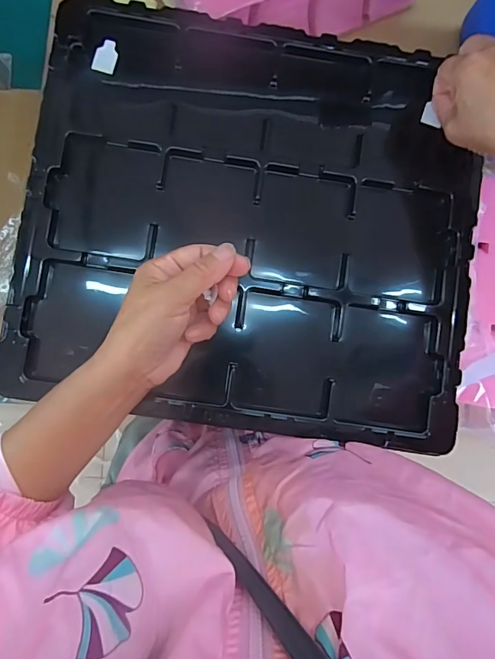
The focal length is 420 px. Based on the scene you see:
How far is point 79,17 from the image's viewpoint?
32.1cm

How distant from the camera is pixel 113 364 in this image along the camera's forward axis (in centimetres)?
25.9

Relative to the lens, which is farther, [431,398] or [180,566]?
[431,398]

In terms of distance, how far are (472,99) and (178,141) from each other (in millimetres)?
225

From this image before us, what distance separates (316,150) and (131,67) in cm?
17.5

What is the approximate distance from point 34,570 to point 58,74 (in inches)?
13.90

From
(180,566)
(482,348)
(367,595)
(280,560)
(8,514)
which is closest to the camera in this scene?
(367,595)

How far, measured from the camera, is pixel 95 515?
227 mm

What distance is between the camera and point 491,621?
18.3 cm

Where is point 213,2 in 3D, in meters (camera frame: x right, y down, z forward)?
(-0.037, -0.351, 0.423)

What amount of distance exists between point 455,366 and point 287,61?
29.2 cm

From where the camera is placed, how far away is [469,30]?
560 millimetres

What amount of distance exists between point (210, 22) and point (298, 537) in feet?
1.278

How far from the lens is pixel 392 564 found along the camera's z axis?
0.207 m

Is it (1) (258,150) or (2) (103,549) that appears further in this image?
(1) (258,150)

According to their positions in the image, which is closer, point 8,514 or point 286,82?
point 8,514

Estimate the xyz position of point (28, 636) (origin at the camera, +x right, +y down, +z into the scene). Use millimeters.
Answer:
(-94, 130, 180)

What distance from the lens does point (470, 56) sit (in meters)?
0.288

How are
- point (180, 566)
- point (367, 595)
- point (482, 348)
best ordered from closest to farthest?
point (367, 595)
point (180, 566)
point (482, 348)

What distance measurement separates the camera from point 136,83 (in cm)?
33.8

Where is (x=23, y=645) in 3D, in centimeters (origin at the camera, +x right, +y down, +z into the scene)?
(-9.4, 13.1, 17.7)

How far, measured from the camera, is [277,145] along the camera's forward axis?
36.3 centimetres

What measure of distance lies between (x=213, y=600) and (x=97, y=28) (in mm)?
414
